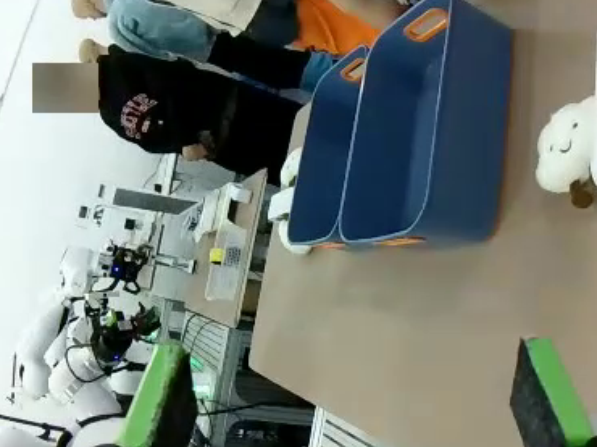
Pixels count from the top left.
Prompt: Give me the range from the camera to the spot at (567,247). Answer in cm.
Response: Its depth is about 47 cm.

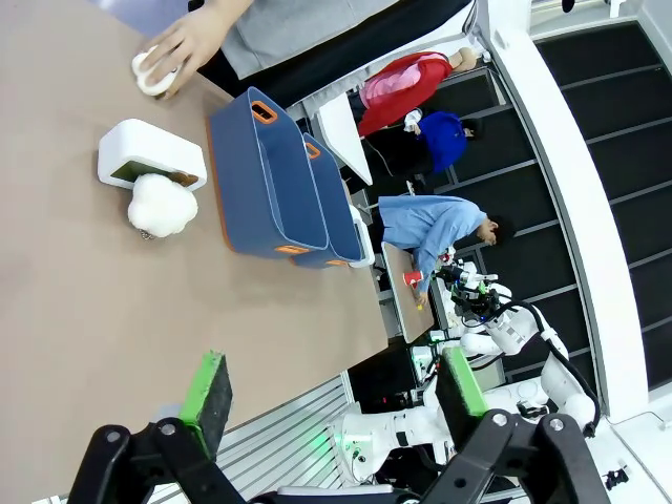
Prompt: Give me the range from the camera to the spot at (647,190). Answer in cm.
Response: Its depth is about 246 cm.

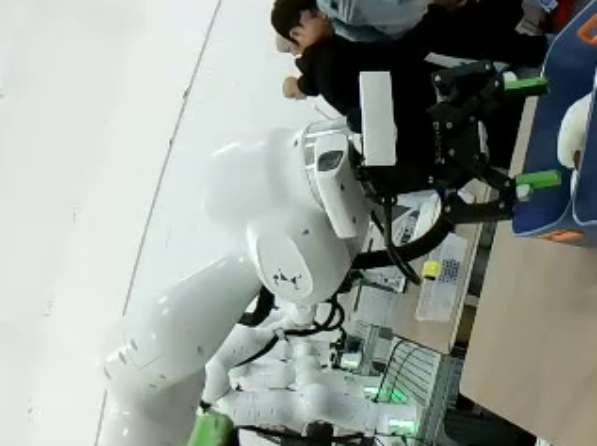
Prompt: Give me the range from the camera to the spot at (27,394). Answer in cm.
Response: Its depth is about 434 cm.

